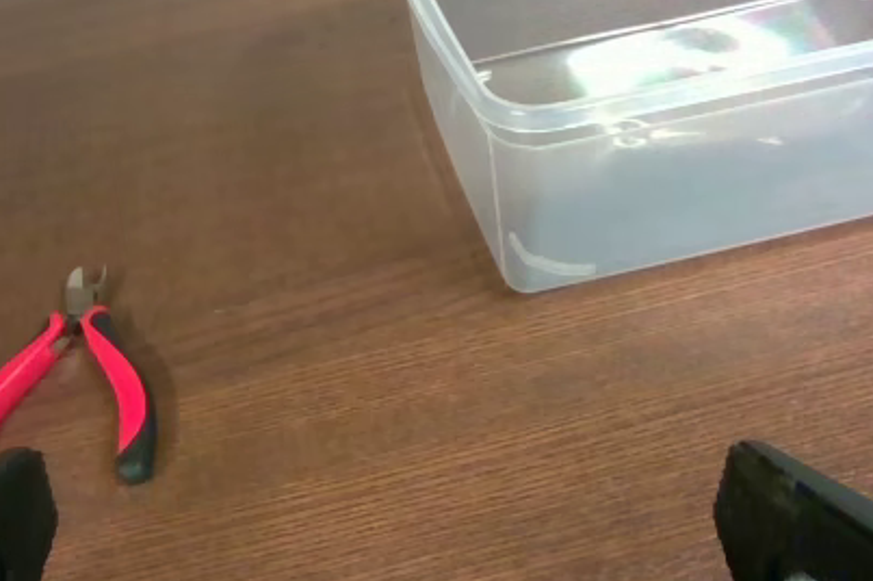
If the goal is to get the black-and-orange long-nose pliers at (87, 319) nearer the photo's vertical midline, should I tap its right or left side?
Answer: left
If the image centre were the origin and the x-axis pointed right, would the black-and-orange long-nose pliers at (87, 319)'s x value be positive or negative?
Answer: negative
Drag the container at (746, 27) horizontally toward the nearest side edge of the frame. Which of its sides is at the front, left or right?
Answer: right
